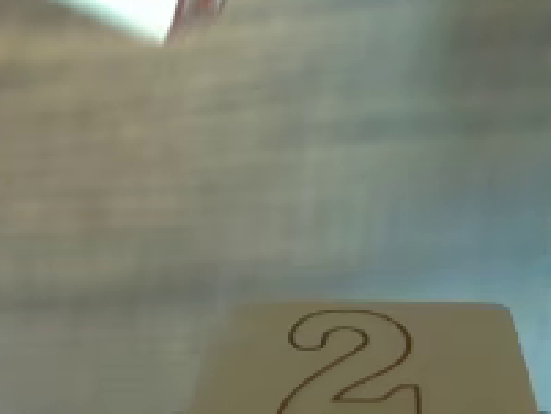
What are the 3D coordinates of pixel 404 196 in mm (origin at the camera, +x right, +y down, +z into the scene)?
(31, -3, 209)

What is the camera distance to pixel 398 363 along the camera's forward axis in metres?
0.086

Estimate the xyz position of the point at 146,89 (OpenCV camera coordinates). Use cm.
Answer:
(-3.1, -2.9, 22.0)

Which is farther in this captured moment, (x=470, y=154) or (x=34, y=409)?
(x=34, y=409)

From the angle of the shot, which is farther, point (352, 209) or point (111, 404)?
point (111, 404)

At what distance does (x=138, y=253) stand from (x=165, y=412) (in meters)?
0.048

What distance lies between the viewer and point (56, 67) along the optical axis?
0.225 metres

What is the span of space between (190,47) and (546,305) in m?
0.104

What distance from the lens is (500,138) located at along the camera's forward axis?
0.196m

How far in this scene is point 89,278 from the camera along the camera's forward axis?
0.245 metres

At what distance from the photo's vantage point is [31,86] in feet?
0.753

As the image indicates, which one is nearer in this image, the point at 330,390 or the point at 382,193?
the point at 330,390

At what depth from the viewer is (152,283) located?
0.240 m

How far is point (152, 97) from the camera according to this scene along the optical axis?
0.722 ft

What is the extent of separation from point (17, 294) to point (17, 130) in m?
0.048

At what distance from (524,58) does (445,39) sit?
0.70 inches

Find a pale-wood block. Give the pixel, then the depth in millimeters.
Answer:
(363, 407), 79 millimeters

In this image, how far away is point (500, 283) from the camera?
0.686ft
